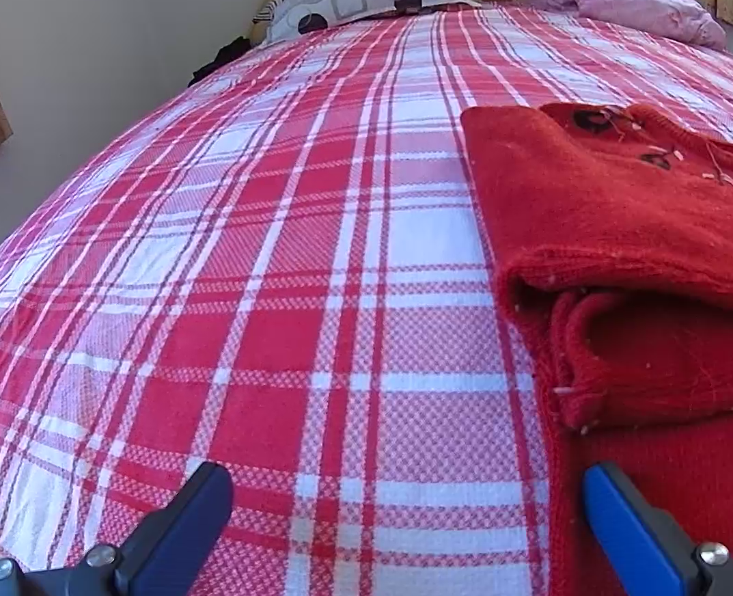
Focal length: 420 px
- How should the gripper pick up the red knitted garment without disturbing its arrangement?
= It should grasp several of the folded layers together and lift slowly, so that the garment does not unfold or snag.
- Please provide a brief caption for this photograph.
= Folded knitwear on a checked bed
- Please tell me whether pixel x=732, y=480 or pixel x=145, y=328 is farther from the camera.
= pixel x=145, y=328
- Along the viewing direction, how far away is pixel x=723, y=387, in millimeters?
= 97
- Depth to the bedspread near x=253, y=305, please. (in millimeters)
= 181
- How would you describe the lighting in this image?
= The scene is brightly and fairly evenly lit, with the pale areas of the fabric appearing close to white.
